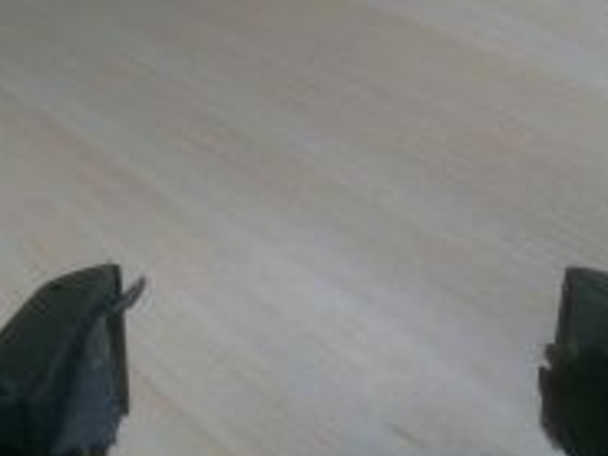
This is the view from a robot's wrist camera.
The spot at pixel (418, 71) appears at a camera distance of 0.188 m.
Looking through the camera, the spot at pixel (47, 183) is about 0.184 m away.
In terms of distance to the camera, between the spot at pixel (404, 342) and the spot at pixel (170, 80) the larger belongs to the spot at pixel (170, 80).
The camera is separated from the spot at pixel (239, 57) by 0.201 m.
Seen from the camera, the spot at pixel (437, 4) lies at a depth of 0.201 m.
